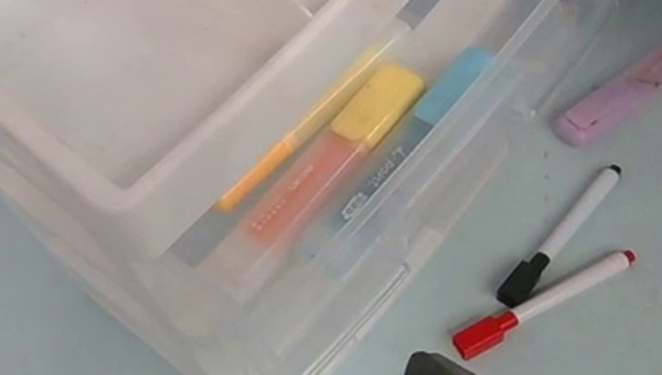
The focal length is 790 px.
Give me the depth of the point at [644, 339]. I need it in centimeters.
43.0 cm
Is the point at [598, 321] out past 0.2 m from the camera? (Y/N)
Y
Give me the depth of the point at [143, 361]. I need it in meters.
0.458 m
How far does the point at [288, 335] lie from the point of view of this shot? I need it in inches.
14.2 in
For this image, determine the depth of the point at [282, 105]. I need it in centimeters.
28.1 cm
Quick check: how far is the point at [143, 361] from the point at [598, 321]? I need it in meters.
0.254 m
